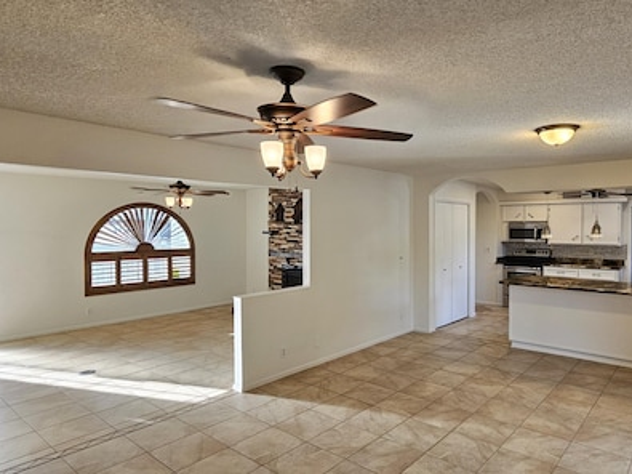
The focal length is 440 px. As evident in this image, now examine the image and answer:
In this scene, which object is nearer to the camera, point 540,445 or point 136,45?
point 136,45

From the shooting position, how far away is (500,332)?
241 inches

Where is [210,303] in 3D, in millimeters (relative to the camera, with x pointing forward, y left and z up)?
(8913, 1967, -1290)

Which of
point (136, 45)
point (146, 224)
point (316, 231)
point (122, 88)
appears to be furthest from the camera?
point (146, 224)

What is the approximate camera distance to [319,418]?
3.64 m

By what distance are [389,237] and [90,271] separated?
4.82m

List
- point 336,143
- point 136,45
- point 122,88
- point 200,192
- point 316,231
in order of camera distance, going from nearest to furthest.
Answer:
point 136,45, point 122,88, point 336,143, point 316,231, point 200,192

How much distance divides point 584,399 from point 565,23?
11.3ft

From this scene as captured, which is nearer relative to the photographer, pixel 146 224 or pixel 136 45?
pixel 136 45

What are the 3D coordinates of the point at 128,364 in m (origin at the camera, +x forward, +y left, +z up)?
(5.44, 2.09, -1.46)

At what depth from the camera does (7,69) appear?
94.5 inches

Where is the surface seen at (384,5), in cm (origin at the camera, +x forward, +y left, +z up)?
(148, -24, 79)

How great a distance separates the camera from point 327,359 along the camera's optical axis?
17.0 ft

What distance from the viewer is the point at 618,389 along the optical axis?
12.4 feet

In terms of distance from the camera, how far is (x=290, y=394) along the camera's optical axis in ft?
13.8

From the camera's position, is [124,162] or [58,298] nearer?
[124,162]

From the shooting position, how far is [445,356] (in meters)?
5.11

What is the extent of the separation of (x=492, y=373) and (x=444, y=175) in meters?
2.76

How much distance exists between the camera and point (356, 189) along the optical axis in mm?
5482

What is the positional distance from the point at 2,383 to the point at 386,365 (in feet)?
12.8

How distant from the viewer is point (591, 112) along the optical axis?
8.74 feet

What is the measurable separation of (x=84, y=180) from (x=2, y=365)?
3017 millimetres

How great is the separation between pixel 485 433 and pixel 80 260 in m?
6.61
